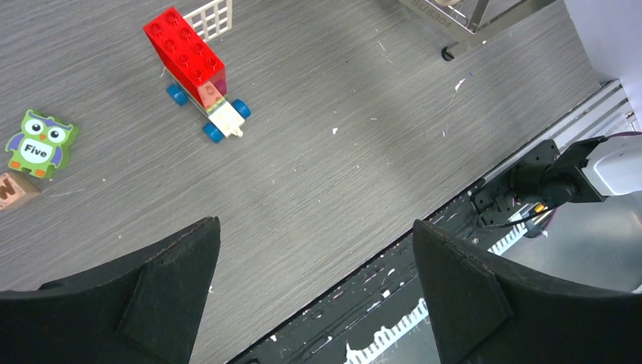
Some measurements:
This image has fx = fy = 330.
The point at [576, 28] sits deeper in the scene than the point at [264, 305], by 15.7 cm.
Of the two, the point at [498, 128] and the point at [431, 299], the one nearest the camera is the point at [431, 299].
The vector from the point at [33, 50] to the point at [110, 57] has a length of 7.9 cm.
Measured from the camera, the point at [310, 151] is 47.2 cm away.
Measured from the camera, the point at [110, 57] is 40.4 cm away.
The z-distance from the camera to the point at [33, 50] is 38.3 cm.
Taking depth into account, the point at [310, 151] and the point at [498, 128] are 33.6 cm apart.
